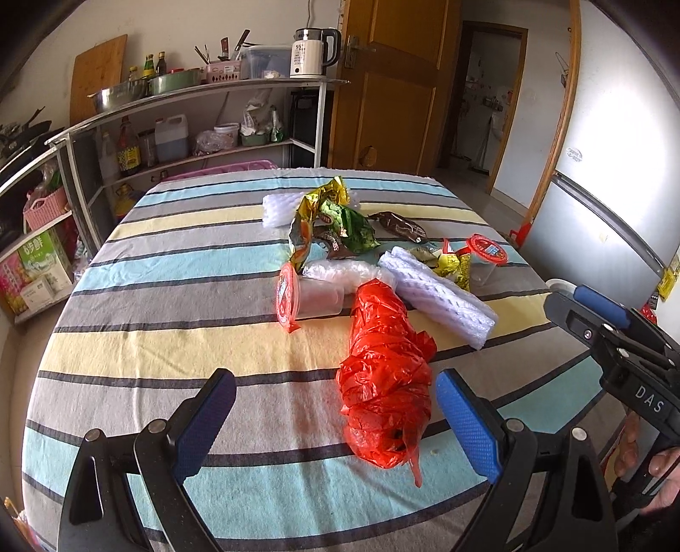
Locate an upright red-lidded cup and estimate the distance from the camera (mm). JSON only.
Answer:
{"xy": [487, 255], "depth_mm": 219}

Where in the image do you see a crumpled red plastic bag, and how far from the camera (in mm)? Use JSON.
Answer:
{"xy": [385, 378], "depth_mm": 115}

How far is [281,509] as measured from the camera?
0.100 m

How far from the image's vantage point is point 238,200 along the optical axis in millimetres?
338

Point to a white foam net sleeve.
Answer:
(438,293)

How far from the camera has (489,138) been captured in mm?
2700

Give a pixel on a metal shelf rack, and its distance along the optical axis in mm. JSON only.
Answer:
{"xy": [191, 111], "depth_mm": 886}

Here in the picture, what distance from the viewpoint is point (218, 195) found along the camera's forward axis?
349 millimetres

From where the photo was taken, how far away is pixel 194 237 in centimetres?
26.3

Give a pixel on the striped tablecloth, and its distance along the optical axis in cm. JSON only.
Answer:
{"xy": [170, 272], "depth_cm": 21.9}

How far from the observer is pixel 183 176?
91.8 centimetres

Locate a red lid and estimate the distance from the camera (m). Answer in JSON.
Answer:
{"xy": [285, 299], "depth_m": 0.171}

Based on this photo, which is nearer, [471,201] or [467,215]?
[467,215]

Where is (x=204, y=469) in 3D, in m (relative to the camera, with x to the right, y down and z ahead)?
(-0.074, 0.096, 0.108)

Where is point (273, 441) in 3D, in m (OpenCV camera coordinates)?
(-0.036, 0.081, 0.128)

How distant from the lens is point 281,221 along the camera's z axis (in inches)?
10.45

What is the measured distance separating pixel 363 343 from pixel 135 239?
313mm

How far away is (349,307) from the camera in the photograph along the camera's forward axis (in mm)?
209

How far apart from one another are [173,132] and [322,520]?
4.297 ft

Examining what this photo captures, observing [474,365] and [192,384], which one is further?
[474,365]

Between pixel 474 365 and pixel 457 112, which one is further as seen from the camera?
pixel 457 112

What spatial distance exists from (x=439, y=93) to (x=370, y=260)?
61.87 inches

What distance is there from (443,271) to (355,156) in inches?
47.41
